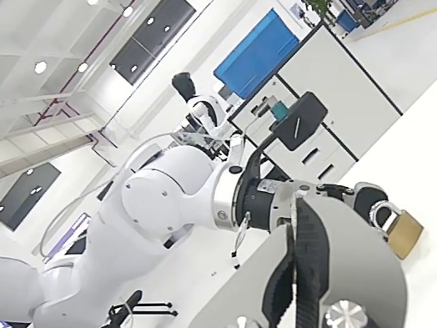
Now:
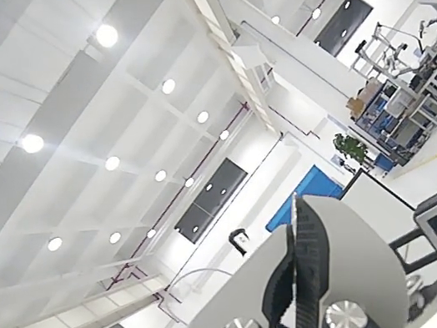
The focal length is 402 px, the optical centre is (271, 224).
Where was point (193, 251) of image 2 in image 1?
[130, 93]
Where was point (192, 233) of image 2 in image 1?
[130, 72]
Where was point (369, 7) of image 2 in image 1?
out of view
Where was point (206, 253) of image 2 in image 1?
[145, 96]
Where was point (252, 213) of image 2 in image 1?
[198, 57]
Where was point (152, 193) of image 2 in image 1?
[83, 18]
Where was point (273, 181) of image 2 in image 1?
[224, 24]
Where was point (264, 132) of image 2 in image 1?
out of view
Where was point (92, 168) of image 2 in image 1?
out of view
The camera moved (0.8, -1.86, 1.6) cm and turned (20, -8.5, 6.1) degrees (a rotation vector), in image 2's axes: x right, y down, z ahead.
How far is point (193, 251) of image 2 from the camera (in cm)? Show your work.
Match in image 1: (130, 93)
Lens distortion: small
With the camera's turn undone = (130, 93) rotated by (-20, 8.5, -6.1) degrees = (194, 251)
Shift in x = 194 − 193 = 1 px, too small to triangulate
Depth ≈ 648.4 cm
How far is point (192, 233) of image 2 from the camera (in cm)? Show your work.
Match in image 1: (130, 72)
Lens distortion: small
With the camera's turn undone = (130, 72) rotated by (-20, 8.5, -6.1) degrees = (194, 233)
Shift in x = 194 − 192 = 2 px, too small to triangulate
Depth ≈ 653.0 cm
